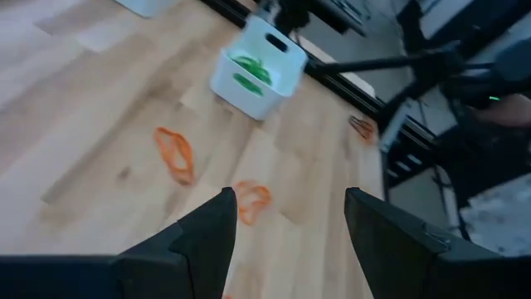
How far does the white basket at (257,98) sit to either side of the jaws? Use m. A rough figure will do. left: 0.03
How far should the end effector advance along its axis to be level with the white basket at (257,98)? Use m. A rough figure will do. 0.37
